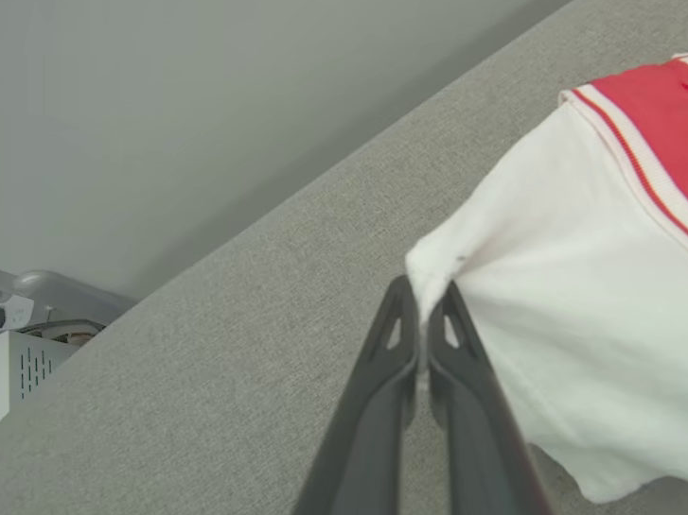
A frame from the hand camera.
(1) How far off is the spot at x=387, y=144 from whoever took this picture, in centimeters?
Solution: 30.1 cm
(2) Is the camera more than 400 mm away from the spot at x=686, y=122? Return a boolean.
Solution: false
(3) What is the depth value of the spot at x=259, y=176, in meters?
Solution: 0.546 m
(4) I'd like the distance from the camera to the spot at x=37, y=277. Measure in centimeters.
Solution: 53.0 cm
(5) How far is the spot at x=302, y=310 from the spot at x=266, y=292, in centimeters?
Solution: 2.9 cm
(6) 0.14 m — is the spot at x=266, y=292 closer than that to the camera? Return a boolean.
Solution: false
